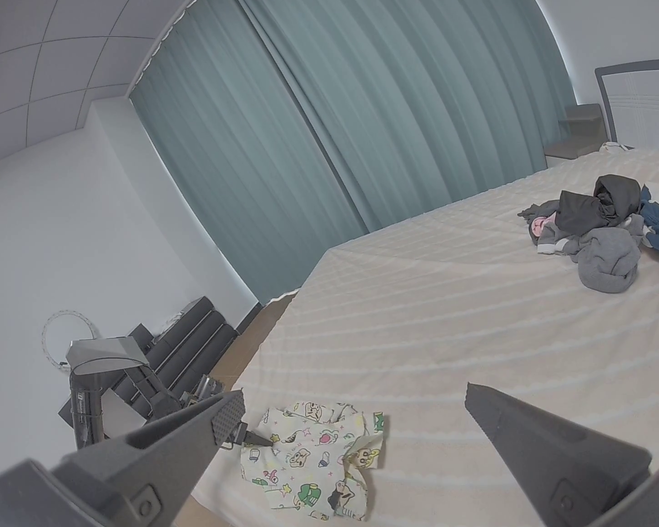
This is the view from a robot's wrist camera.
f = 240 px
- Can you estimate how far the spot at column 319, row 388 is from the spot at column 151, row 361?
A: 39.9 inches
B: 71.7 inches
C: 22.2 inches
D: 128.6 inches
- B
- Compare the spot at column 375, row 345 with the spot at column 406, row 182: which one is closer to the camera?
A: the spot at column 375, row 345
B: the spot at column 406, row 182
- A
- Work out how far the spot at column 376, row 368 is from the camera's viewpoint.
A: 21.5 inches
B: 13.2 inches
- A
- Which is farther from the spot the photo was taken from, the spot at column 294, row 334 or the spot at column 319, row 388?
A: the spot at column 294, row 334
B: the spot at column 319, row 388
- A
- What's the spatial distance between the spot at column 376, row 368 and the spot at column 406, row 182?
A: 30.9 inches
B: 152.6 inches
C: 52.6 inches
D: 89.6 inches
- C
